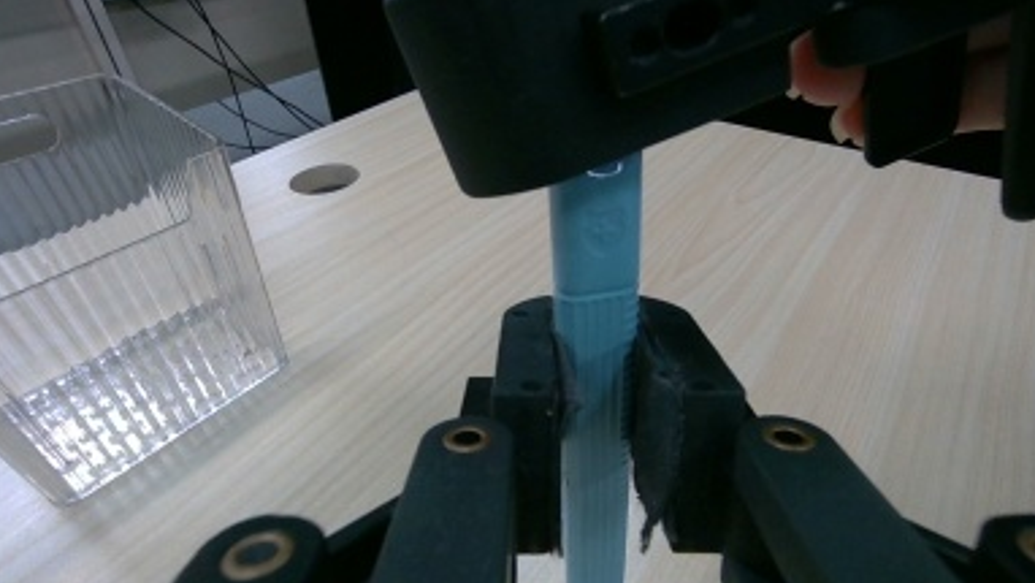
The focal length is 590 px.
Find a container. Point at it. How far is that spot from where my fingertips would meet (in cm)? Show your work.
Where the fingertips would meet: pixel (594, 343), depth ~ 11.4 cm
Container: pixel (123, 326), depth ~ 20.1 cm
Ahead = object depth - fingertip depth = 20.1 - 11.4 = 8.7 cm
Right of the fingertips ~ -15.5 cm
Down from the fingertips ~ 0.0 cm
Distance = sqrt(ahead**2 + right**2 + down**2) = sqrt(8.7**2 + (-15.5)**2 + 0.0**2) = 17.8 cm
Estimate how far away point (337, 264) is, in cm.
33.5
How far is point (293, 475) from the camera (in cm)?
22.2
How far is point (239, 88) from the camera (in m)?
1.558
